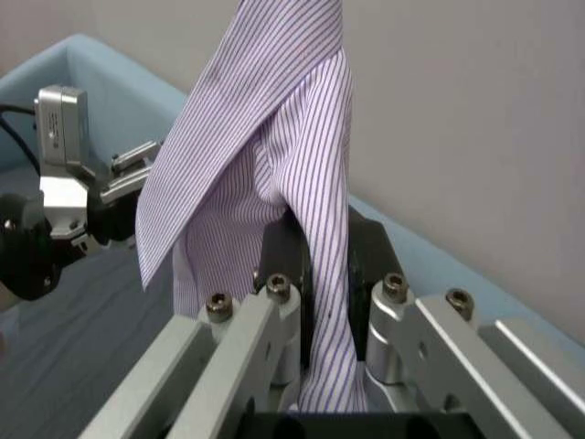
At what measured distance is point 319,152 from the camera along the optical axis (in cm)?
11.8

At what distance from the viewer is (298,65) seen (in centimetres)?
12.3

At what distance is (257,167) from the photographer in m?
0.139

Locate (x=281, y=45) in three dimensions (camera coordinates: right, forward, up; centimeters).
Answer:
(-0.3, 12.4, 5.4)

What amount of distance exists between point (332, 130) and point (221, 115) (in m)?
0.053

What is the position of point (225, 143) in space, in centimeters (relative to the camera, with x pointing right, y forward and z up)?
(-3.0, 13.7, 2.7)

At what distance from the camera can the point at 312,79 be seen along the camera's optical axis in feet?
0.405

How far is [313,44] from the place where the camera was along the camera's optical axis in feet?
0.402

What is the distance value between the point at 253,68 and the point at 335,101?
0.038 meters

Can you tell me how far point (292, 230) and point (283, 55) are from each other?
0.055 meters

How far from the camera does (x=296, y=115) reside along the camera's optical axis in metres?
0.126

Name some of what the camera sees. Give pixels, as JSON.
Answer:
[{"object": "shoulder fabric", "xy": [319, 230]}]

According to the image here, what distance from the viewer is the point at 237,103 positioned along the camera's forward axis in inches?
5.27

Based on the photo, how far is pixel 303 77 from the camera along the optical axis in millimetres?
124
